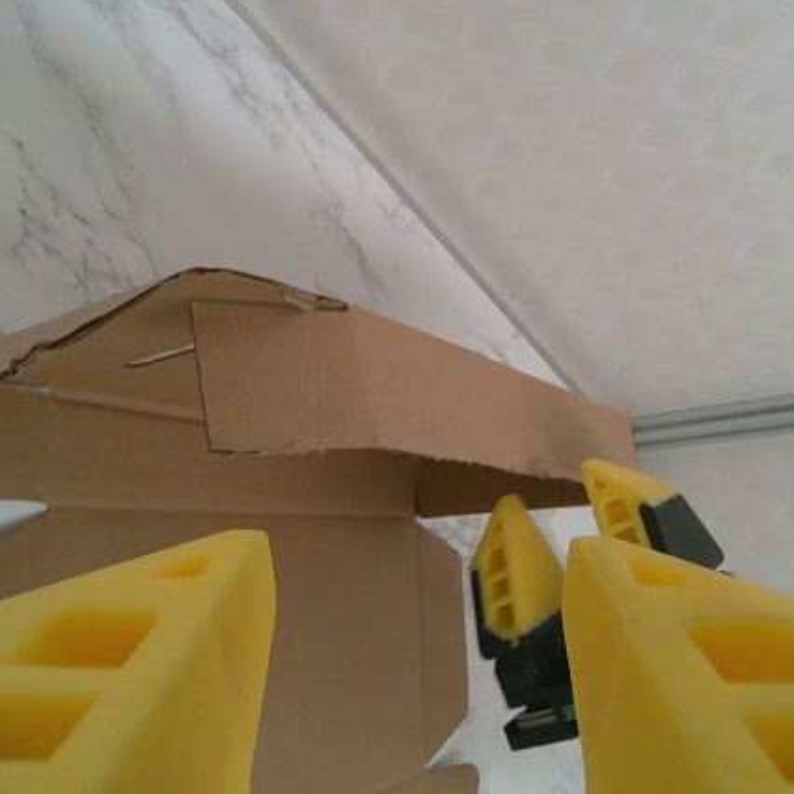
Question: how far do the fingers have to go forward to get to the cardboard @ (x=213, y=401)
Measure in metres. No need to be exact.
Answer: In the pointing direction, the distance still to close between the jaws and the cardboard @ (x=213, y=401) is 0.09 m.

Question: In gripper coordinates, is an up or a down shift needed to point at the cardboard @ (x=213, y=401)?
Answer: In the gripper's own frame, pointing straight at the cardboard @ (x=213, y=401) requires the gripper to move down.

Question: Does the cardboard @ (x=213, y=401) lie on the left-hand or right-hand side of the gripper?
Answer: With the gripper as reference, the cardboard @ (x=213, y=401) sits to the left.

